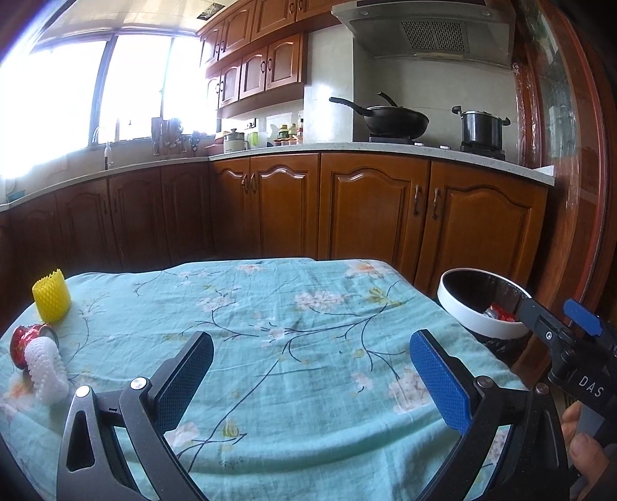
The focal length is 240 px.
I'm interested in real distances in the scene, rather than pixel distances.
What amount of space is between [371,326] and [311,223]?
75.2 cm

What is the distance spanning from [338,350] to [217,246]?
133.7cm

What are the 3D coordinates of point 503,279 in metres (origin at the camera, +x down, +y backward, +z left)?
(0.045, -0.397, -0.413)

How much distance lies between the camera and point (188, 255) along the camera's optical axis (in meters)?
1.279

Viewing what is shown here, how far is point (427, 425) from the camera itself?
170 millimetres

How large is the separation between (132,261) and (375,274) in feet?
4.059

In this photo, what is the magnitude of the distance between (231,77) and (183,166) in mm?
1012

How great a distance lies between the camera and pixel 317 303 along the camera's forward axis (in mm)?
377

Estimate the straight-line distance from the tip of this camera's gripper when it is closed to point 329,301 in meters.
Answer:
0.256

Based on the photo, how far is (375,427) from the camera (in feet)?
0.582

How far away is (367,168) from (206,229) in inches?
39.84

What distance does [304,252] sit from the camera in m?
1.089

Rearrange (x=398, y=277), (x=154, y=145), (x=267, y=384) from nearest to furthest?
(x=267, y=384) → (x=398, y=277) → (x=154, y=145)

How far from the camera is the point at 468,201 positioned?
0.599 m

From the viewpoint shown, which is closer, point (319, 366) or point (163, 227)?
point (319, 366)

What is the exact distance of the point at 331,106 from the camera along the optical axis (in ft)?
3.670

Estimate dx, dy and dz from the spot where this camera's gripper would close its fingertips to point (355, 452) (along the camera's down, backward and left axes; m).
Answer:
(0.132, -0.023, -0.037)

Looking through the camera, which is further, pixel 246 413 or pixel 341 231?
pixel 341 231

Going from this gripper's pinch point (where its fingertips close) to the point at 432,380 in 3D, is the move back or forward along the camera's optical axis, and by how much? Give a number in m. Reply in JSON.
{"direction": "back", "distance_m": 0.047}

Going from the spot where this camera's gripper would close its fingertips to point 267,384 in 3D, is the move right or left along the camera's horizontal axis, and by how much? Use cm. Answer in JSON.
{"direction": "left", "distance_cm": 4.8}

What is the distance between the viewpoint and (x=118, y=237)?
36.70 inches

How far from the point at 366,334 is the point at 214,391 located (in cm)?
20.6

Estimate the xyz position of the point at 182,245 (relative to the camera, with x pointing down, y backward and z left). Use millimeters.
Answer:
(-82, -1238, 757)

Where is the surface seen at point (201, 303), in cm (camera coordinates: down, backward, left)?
(7.4, -36.4, 18.7)

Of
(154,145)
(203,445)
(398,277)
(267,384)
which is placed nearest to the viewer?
(203,445)

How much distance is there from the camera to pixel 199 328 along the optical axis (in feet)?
0.997

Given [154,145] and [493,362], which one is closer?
[493,362]
